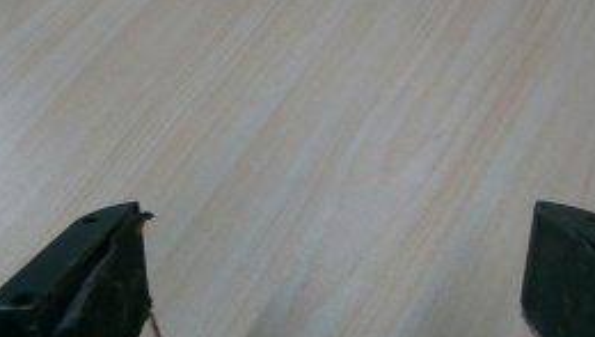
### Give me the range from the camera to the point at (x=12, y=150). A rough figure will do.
7 in

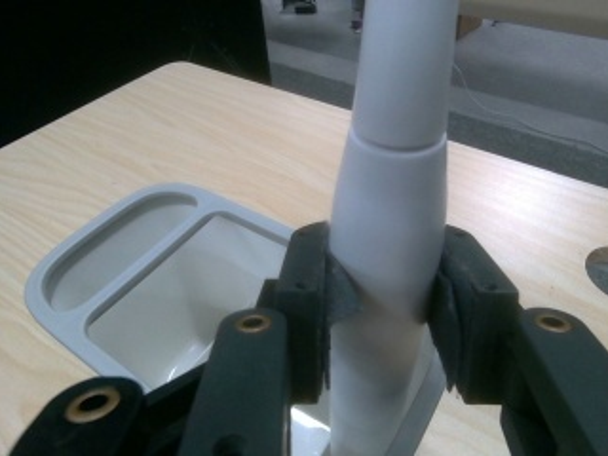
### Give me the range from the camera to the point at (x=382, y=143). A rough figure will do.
3 in

